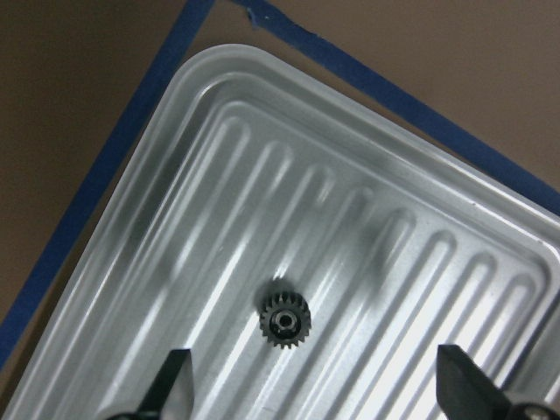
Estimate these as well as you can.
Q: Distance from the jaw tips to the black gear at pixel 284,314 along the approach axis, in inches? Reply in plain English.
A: In the pointing direction, the distance still to close between the jaws and the black gear at pixel 284,314 is 0.3 inches.
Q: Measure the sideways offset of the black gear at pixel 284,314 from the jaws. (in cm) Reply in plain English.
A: The side-to-side move that centers the gripper on the black gear at pixel 284,314 is 1.1 centimetres left.
